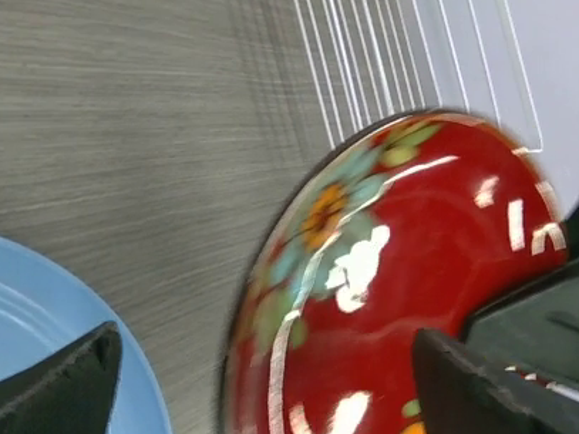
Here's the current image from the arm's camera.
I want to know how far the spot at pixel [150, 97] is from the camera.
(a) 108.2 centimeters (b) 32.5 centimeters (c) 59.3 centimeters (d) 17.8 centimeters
(b) 32.5 centimeters
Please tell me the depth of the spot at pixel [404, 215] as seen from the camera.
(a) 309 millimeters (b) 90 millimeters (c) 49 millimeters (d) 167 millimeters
(d) 167 millimeters
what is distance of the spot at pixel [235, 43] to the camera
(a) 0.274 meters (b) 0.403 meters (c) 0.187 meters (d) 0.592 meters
(b) 0.403 meters
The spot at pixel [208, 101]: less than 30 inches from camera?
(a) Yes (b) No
(a) Yes
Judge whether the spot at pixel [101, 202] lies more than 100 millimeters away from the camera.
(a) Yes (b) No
(a) Yes
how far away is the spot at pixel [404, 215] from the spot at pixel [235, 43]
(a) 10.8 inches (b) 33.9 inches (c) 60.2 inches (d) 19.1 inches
(a) 10.8 inches
